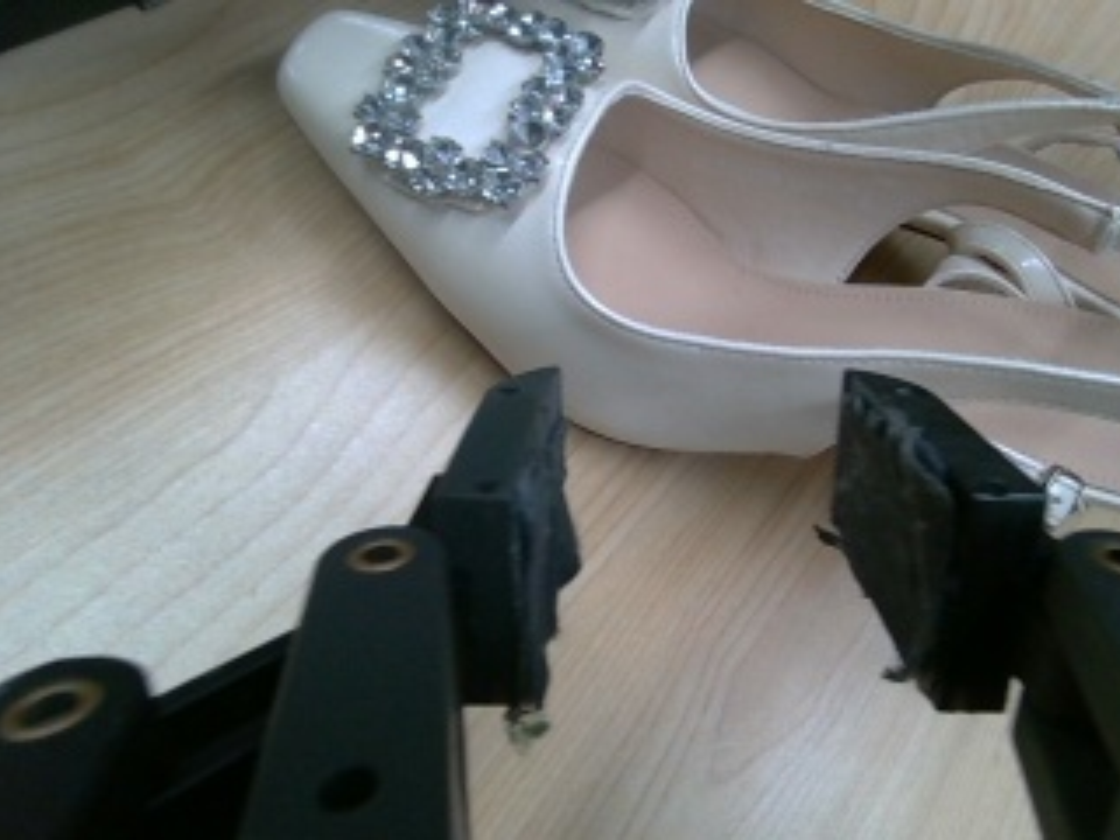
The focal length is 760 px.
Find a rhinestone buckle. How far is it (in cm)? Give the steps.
Pixel: (428, 166)
Opposite edges: (395, 54), (547, 140)
Size in the image = sqrt((547 - 395)^2 + (140 - 54)^2) = 175 px
Real size ≈ 3.8 cm
Distance = focal length * real size / size in the image = 760 * 3.8 / 175 = 16.5 cm
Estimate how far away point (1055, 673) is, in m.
0.07
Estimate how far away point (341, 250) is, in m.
0.18
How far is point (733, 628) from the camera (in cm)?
18.6
